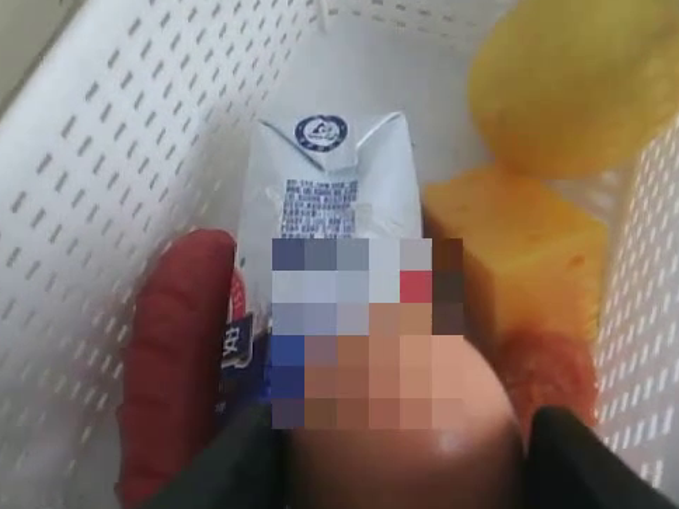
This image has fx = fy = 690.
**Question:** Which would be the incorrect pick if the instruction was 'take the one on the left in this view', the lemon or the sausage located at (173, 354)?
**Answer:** the lemon

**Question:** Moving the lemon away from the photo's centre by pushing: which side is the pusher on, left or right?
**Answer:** left

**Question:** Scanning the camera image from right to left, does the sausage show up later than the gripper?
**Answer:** yes

